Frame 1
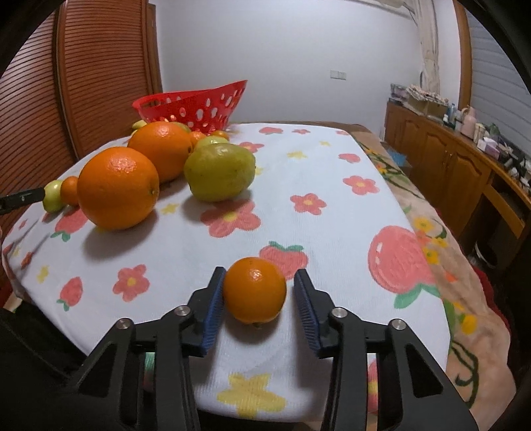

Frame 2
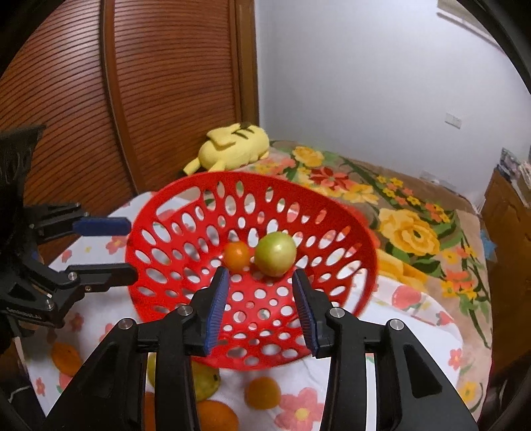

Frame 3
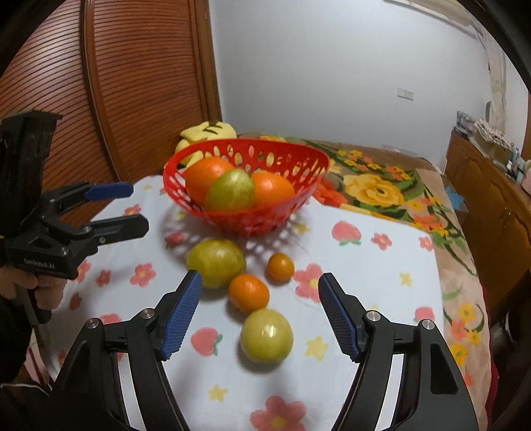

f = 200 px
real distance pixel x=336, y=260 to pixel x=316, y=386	0.17 m.
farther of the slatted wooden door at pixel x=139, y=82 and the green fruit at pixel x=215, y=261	The slatted wooden door.
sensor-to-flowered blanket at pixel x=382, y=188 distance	0.84 m.
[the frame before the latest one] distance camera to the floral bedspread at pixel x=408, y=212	0.76 m.
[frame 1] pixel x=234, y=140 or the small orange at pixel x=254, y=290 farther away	Pixel x=234, y=140.
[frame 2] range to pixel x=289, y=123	1.95 m.
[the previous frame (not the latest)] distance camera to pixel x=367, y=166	1.05 m.
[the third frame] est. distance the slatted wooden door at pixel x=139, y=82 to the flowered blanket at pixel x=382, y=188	1.25 m.
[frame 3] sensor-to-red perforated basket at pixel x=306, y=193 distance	0.22 m.
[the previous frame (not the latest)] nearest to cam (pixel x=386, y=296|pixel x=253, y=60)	Pixel x=386, y=296.
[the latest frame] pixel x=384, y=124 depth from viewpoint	1.54 m.
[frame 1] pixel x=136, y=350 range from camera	0.06 m.
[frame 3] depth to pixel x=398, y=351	0.06 m.
